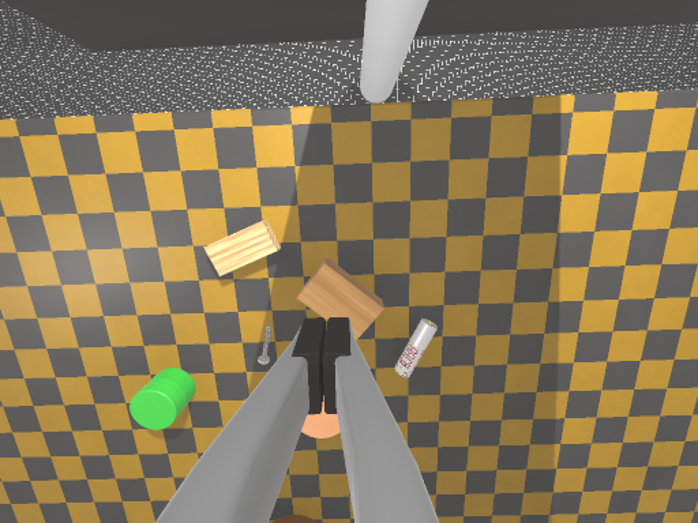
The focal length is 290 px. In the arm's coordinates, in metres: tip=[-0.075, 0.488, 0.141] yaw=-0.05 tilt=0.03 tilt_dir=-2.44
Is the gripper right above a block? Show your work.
Block: at (341, 297)
Where the gripper would land: (335, 293)
Offset right in the picture ≈ 0.005 m
Offset up in the picture ≈ -0.003 m
Picture right, in the arm's axes = (cos(yaw), sin(yaw)) = (cos(-0.05), sin(-0.05)) = (0.999, -0.050)
Picture up, in the arm's axes = (-sin(yaw), cos(yaw)) = (0.050, 0.999)
Move = offset right * picture right + offset up * picture up = 0.005 * (0.999, -0.050) + (-0.003) * (0.050, 0.999) = (0.005, -0.003) m
Goal = tip + move = (-0.075, 0.488) + (0.005, -0.003) = (-0.070, 0.485) m
Length of the move = sqrt(0.005^2 + (-0.003)^2) = 0.006 m
Lined up (within 0.02 m)? 0.006 < 0.02, so yes
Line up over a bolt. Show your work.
Bolt: at (265, 356)
Where the gripper would land: (335, 293)
Offset right in the picture ≈ -0.061 m
Offset up in the picture ≈ -0.060 m
Picture right, in the arm's axes = (cos(yaw), sin(yaw)) = (cos(-0.05), sin(-0.05)) = (0.999, -0.050)
Picture up, in the arm's axes = (-sin(yaw), cos(yaw)) = (0.050, 0.999)
Move = offset right * picture right + offset up * picture up = -0.061 * (0.999, -0.050) + (-0.060) * (0.050, 0.999) = (-0.064, -0.057) m
Goal = tip + move = (-0.075, 0.488) + (-0.064, -0.057) = (-0.139, 0.431) m
Length of the move = sqrt((-0.064)^2 + (-0.057)^2) = 0.086 m
Lined up before moving (within 0.02 m)? 0.086 >= 0.02, so no
